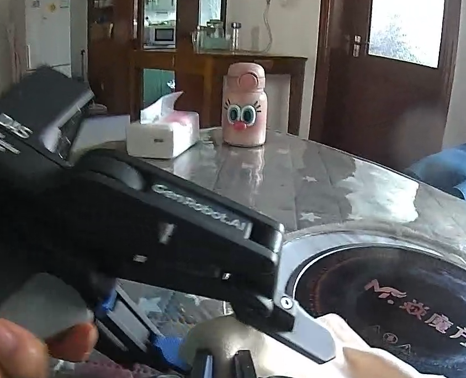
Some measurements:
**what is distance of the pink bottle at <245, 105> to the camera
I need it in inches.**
approximately 28.7 in

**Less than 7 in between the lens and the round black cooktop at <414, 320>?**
no

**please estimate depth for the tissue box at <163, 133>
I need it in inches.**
approximately 25.4 in

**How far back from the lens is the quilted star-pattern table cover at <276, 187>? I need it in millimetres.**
approximately 567 mm

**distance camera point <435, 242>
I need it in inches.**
approximately 17.5 in

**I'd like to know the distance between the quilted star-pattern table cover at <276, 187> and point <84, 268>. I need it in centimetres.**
approximately 43.5 cm

